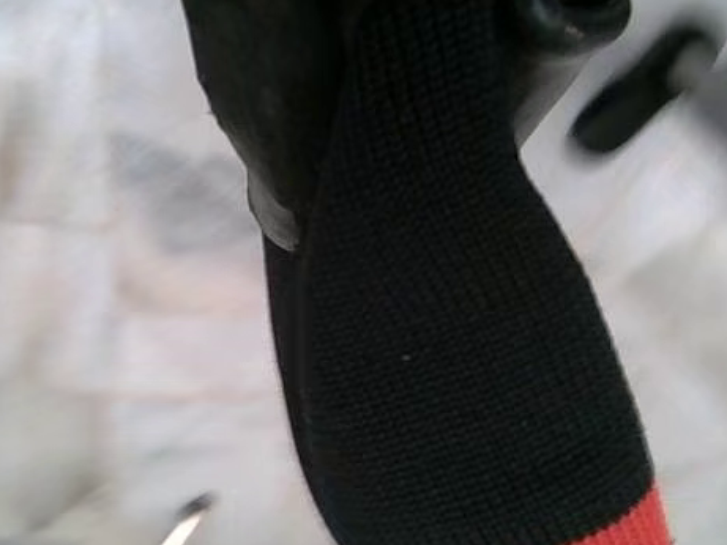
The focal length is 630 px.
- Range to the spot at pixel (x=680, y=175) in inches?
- 31.9in
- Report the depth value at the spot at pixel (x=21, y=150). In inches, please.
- 30.9in
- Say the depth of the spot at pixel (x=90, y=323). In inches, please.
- 34.1in
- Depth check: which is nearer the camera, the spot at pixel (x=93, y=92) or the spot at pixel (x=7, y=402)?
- The spot at pixel (x=93, y=92)
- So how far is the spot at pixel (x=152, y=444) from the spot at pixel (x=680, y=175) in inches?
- 32.0in
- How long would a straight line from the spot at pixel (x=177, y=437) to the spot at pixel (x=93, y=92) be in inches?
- 19.7in
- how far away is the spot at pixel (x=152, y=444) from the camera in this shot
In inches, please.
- 36.5in
